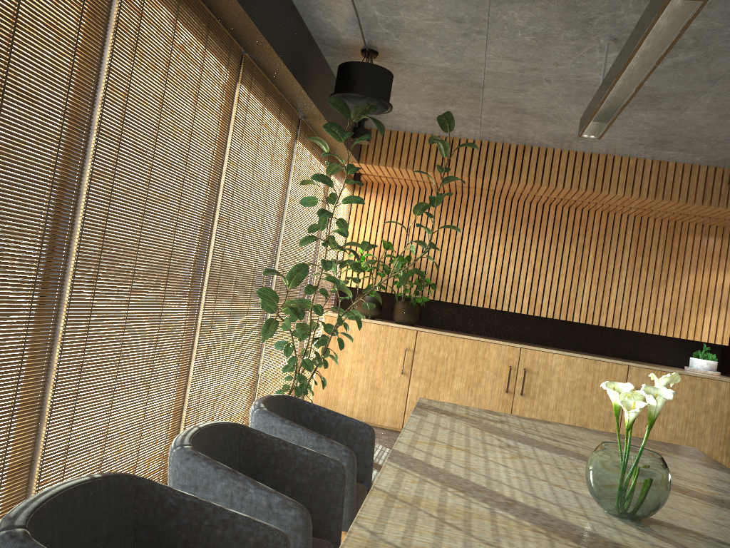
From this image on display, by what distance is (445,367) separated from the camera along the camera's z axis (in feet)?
24.9

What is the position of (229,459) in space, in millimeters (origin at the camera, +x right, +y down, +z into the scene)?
(-594, 813, 2767)

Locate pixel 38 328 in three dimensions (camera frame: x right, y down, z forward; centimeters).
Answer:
(-136, 23, 264)

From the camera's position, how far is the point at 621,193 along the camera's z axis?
22.5 feet

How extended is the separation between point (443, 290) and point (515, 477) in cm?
566

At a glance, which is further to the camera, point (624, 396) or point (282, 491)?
point (282, 491)

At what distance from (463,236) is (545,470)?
5.80 metres

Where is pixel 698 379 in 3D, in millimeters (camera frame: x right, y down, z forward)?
(3765, 1193, 7127)

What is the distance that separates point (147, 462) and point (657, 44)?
3.52 m

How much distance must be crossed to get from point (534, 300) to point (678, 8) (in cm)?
580

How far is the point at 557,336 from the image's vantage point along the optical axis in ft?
26.8

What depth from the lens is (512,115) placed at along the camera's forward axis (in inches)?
239

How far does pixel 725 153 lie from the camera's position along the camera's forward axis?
621 cm

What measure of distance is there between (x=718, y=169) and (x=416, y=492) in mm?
6050

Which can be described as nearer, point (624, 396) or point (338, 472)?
point (624, 396)

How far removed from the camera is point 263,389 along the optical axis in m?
5.88

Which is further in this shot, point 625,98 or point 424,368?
point 424,368

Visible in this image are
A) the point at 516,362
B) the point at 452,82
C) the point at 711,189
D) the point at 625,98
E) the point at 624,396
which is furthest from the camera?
the point at 516,362

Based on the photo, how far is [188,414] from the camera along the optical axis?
4271 mm

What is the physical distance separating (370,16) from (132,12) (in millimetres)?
1914

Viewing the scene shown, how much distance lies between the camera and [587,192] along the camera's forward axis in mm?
6953

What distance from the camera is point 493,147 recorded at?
23.3ft

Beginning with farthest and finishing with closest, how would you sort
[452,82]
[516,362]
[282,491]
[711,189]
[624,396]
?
[516,362] → [711,189] → [452,82] → [282,491] → [624,396]
